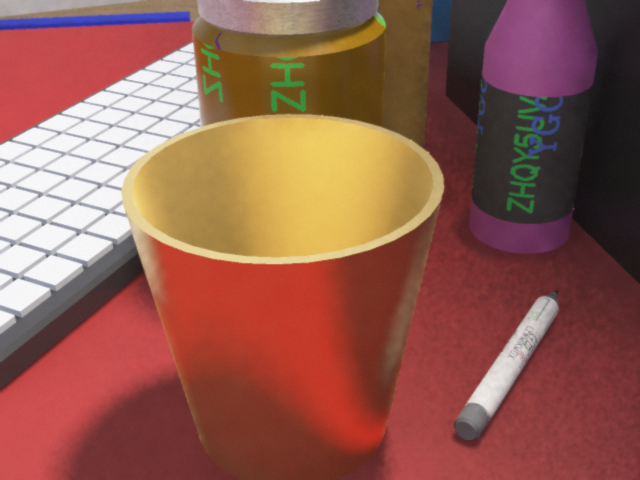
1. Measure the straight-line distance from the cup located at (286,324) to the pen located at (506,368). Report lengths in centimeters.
11.0
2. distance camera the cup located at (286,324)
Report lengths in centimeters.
22.5
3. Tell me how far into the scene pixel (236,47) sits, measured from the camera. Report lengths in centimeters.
30.5
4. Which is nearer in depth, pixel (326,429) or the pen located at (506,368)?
pixel (326,429)
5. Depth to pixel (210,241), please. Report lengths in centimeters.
29.1
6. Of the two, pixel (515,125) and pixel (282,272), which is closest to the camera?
pixel (282,272)
